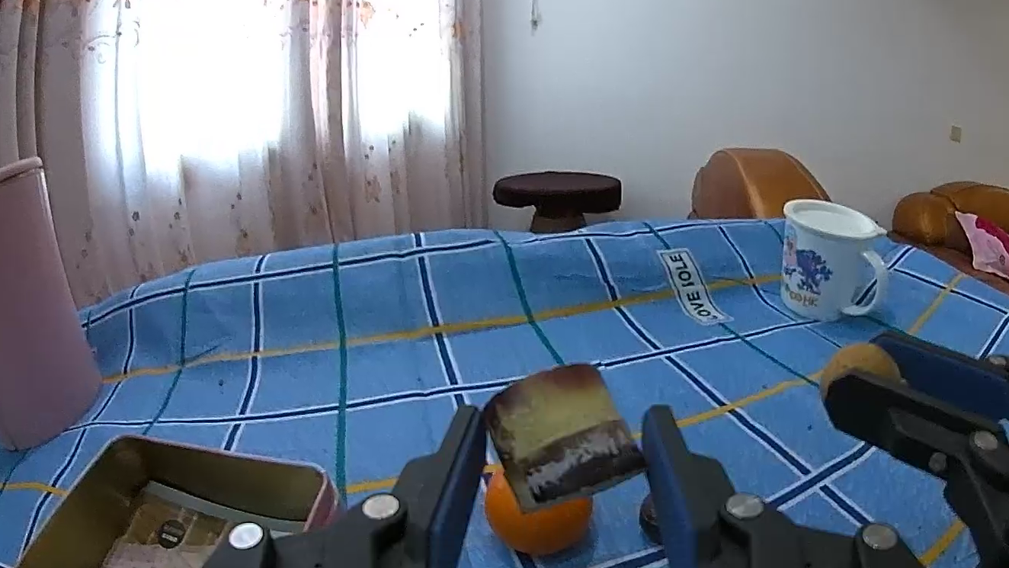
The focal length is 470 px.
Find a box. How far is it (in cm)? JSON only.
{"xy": [286, 486], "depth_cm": 16.6}
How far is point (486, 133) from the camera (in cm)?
246.7
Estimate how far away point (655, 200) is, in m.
2.465
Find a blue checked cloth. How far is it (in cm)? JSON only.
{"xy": [341, 358], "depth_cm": 32.3}
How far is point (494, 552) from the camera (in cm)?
18.2
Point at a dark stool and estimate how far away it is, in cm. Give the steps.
Position in the image: (561, 197)
Endpoints: (495, 202), (620, 202)
Size in pixels = 620 - 495 = 125 px
Actual size ≈ 56.9 cm
Distance from the camera = focal length · actual size / size in pixels = 470 · 56.9 / 125 = 213.9 cm
